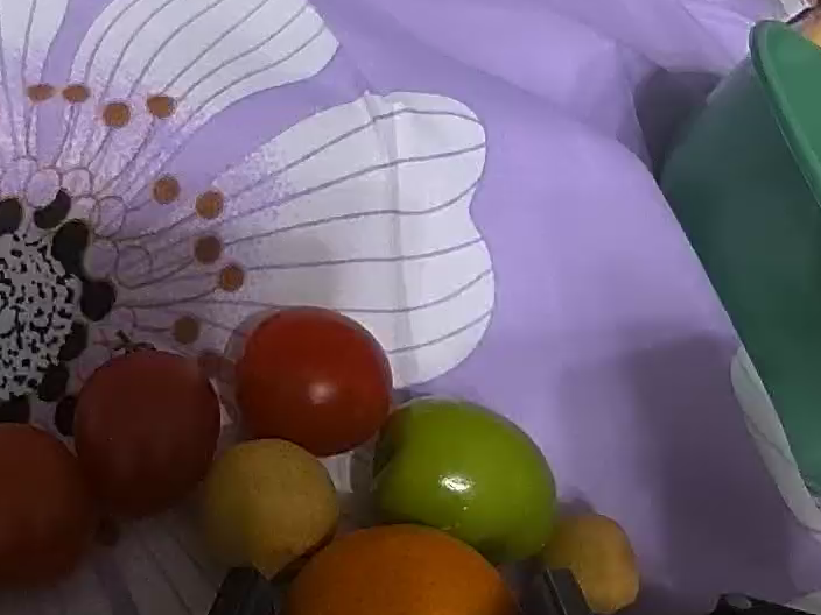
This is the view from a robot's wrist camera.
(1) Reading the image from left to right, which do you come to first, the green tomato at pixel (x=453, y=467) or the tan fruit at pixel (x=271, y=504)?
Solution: the tan fruit
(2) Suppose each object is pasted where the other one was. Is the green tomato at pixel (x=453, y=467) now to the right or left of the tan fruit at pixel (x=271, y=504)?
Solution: left
